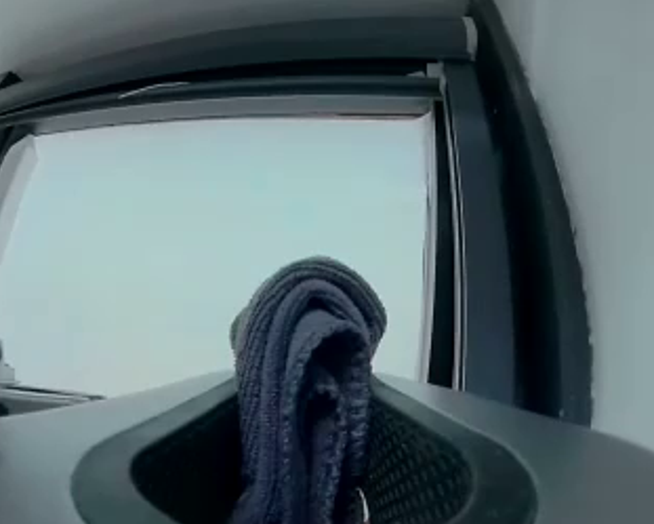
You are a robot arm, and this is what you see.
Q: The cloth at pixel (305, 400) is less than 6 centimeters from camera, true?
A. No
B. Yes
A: A.
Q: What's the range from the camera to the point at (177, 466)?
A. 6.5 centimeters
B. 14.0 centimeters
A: A.
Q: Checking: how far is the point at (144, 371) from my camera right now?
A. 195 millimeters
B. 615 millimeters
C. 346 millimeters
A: C.
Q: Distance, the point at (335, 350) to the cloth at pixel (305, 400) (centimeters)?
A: 1.6 centimeters
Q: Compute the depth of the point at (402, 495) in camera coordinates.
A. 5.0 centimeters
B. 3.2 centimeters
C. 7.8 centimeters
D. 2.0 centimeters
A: C.
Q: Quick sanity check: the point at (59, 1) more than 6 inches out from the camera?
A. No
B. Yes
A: B.
